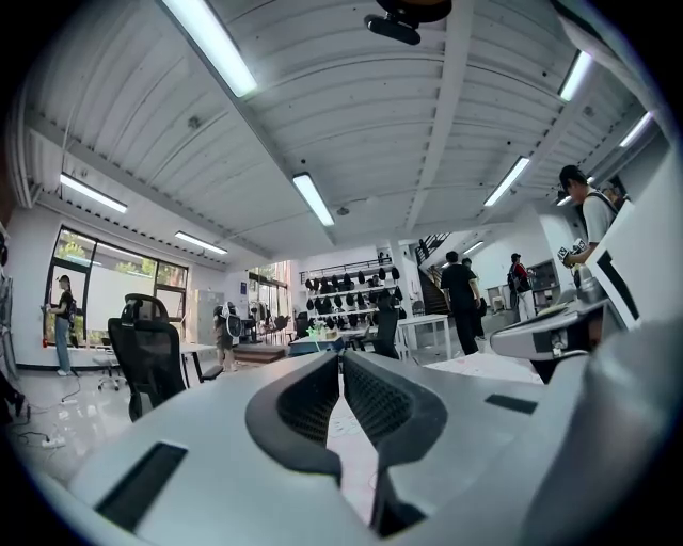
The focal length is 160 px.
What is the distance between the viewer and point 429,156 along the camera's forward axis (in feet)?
5.766

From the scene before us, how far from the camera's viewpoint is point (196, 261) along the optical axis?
141.41 inches

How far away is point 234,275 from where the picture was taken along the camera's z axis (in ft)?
15.205

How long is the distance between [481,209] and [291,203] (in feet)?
14.761

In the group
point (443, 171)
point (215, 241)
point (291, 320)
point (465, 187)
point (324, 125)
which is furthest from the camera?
point (291, 320)

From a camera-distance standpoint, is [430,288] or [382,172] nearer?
[382,172]

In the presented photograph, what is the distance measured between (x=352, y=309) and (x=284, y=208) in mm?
2397

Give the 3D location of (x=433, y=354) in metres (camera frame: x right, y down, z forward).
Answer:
(1.754, 1.560, 2.644)

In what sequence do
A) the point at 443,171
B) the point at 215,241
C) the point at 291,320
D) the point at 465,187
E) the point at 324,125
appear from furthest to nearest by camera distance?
the point at 291,320, the point at 215,241, the point at 465,187, the point at 443,171, the point at 324,125

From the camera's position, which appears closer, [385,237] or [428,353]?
[428,353]

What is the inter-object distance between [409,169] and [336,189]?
1.183m

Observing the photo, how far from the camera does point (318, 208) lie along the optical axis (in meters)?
2.316

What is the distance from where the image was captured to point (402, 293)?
328.9 cm

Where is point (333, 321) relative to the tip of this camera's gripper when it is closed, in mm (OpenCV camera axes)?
(-185, 982, 3236)

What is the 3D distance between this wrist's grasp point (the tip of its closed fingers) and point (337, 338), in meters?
2.398

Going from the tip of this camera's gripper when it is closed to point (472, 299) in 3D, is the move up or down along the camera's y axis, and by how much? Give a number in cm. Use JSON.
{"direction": "down", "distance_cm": 32.6}

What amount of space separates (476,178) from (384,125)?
2134 millimetres

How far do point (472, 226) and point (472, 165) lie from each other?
222.4 cm

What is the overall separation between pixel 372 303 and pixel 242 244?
10.846 ft

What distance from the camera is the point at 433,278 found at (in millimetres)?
4863

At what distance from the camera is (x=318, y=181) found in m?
2.235

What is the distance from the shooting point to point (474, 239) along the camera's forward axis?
4.365 meters

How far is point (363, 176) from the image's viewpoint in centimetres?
222.7

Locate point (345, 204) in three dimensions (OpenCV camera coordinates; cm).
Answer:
(6.1, -124.2, 276.4)

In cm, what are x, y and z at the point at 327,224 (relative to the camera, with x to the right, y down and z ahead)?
(-26.2, -86.6, 278.7)

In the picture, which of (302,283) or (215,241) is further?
(302,283)

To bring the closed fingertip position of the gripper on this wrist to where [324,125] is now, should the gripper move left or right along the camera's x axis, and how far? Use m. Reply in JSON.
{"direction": "left", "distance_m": 0.191}
